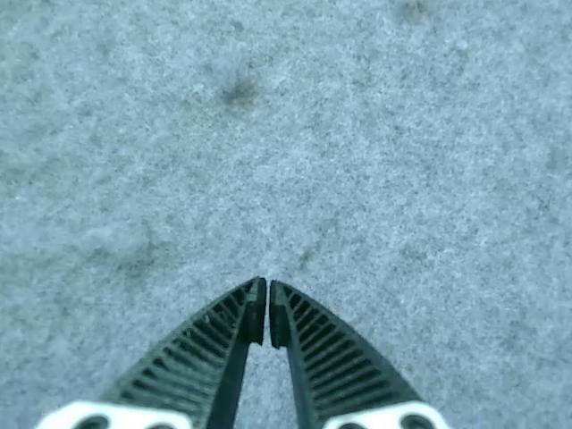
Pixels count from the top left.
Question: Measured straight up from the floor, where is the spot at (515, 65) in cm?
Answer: ~0.0 cm

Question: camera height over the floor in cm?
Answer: ~15.4 cm

